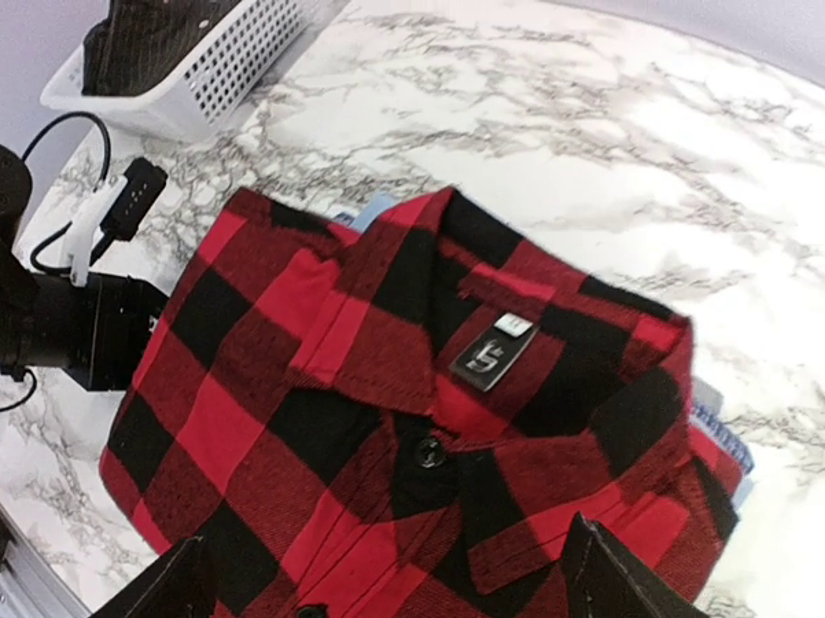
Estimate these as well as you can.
(1) How far must I push the gripper forward so the fingertips line up with the flannel at <383, 507>?
Solution: 0.061 m.
(2) I want to know the distance between the gripper fingertips and the basket at <198, 96>.
Solution: 0.413 m.
(3) How big is the sideways gap from the hand to the flannel at <383, 507>, and which way?
Solution: Right: 0.003 m.
